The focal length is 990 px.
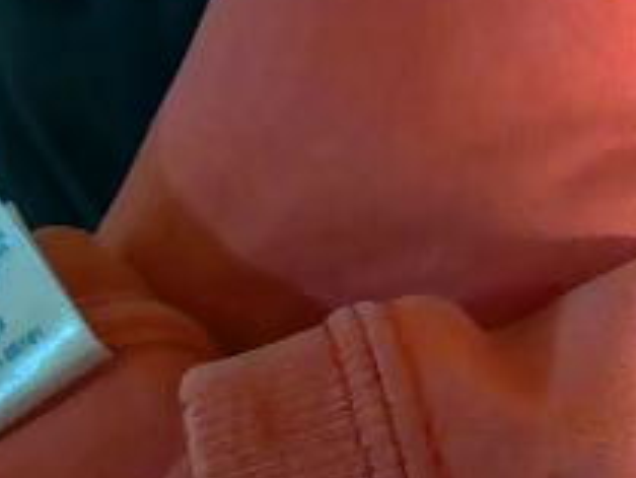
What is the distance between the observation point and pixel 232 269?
0.118 meters

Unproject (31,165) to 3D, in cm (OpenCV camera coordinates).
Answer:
(-4.2, -1.1, 16.2)

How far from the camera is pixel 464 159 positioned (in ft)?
0.362

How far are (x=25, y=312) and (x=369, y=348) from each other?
3.5 cm

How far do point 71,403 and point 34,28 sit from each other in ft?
0.235

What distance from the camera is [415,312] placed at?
0.338 ft

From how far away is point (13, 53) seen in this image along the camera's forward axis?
0.526 ft

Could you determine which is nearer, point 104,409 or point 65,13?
point 104,409

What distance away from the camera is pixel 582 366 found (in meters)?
0.100

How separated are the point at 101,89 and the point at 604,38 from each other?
0.254 ft

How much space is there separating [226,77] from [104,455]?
0.044 m

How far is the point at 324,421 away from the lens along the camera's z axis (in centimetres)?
9.8

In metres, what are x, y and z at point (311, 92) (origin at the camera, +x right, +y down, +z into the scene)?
(0.000, -0.016, 0.114)

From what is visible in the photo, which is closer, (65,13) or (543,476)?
(543,476)

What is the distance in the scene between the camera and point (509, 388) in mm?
100

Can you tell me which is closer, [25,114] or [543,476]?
[543,476]

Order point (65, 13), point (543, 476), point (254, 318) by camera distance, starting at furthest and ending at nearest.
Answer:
point (65, 13) > point (254, 318) > point (543, 476)

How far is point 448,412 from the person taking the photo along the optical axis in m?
0.098

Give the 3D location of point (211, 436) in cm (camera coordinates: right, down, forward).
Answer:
(-1.0, 2.0, 9.9)

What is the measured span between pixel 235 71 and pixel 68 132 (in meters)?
0.048

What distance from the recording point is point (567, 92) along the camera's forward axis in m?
0.108

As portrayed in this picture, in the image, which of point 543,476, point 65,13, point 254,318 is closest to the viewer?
point 543,476
